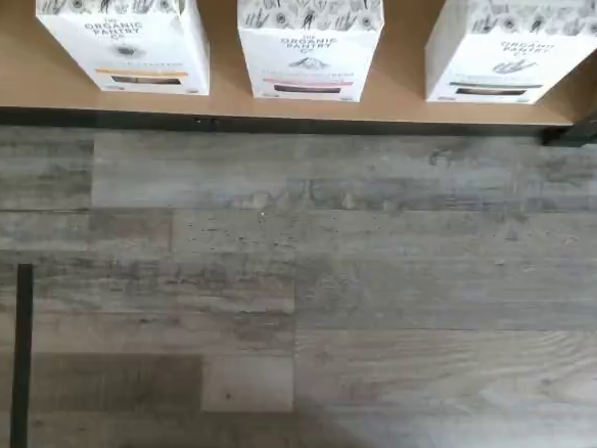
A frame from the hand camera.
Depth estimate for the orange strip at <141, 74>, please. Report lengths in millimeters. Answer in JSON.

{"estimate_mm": 642}

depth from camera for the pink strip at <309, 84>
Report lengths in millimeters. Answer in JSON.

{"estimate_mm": 642}

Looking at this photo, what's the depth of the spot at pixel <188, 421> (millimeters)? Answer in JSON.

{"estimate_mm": 712}

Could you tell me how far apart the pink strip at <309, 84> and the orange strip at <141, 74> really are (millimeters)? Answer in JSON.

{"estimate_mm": 173}

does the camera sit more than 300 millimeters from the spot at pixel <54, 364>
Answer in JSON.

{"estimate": true}

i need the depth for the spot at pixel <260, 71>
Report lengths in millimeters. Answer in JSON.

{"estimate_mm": 614}

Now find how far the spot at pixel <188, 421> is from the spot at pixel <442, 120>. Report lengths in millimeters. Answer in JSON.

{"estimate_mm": 449}

